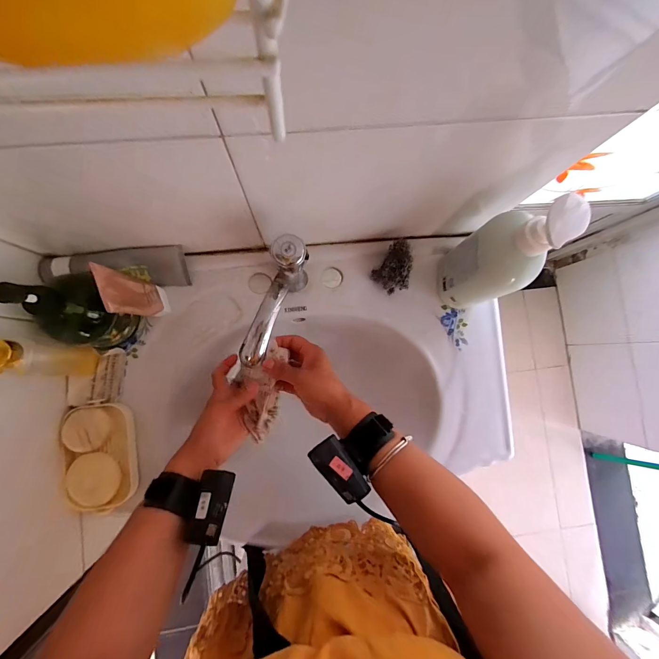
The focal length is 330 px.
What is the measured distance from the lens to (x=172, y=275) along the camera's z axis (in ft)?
1.458

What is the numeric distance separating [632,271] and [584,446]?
25.97 inches

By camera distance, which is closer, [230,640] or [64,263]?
[230,640]

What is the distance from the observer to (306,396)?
390 mm

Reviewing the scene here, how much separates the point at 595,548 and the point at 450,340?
4.274ft

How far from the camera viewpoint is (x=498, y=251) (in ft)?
1.160

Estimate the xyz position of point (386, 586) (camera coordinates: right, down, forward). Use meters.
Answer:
(0.056, 0.253, 0.322)

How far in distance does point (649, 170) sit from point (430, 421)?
2.438 feet

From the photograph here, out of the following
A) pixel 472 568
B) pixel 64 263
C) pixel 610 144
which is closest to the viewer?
pixel 472 568

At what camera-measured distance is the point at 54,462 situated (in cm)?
40.8

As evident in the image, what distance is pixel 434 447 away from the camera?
18.69 inches

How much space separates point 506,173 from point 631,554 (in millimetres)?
1551

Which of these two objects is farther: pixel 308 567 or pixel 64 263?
pixel 64 263

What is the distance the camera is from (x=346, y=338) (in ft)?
1.650

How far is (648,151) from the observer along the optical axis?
0.624 m

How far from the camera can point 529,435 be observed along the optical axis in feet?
4.234

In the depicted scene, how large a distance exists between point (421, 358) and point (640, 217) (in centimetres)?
94.2

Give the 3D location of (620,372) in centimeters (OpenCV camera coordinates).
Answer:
(94.7, 14.0, 106.3)

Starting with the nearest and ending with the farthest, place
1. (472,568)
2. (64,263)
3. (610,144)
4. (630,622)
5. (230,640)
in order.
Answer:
(472,568), (230,640), (64,263), (610,144), (630,622)

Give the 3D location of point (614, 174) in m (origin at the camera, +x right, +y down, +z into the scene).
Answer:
(0.613, -0.334, 0.704)

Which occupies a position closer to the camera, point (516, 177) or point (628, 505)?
point (516, 177)

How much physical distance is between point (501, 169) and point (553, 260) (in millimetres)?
1173

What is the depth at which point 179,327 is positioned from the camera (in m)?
0.457
